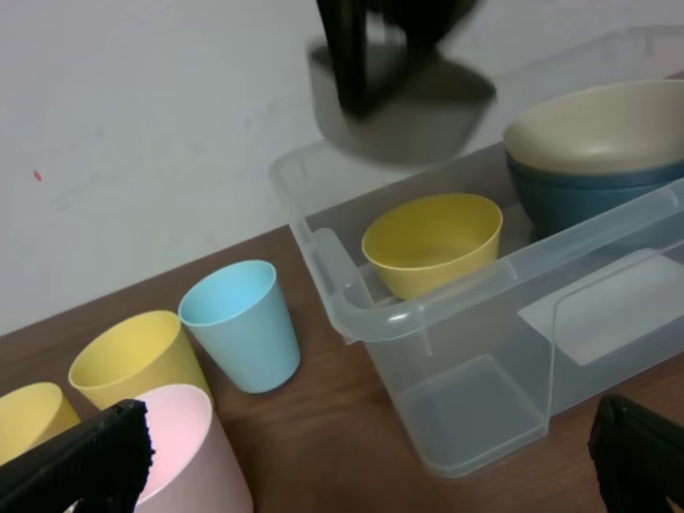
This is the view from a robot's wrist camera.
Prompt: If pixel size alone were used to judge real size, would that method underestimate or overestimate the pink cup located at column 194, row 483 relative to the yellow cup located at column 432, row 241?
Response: overestimate

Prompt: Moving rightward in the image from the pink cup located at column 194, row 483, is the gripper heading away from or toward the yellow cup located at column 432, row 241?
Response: toward

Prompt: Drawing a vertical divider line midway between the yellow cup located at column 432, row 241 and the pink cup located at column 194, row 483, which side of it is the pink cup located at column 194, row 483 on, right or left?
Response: left

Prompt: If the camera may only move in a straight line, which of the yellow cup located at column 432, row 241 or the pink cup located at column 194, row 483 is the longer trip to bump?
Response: the yellow cup

